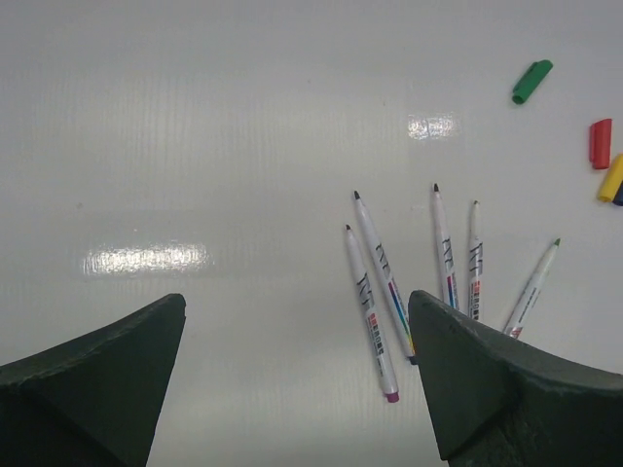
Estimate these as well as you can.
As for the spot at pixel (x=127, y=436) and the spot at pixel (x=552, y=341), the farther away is the spot at pixel (x=552, y=341).
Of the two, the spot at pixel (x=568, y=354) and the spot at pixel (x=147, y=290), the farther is the spot at pixel (x=568, y=354).
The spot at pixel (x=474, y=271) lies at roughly 28.9 centimetres from the camera.
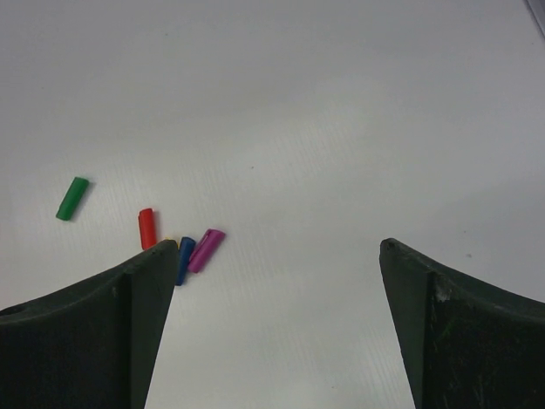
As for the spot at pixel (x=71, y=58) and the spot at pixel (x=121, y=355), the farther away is the spot at pixel (x=71, y=58).
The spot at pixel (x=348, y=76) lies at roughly 32.0 centimetres from the camera.
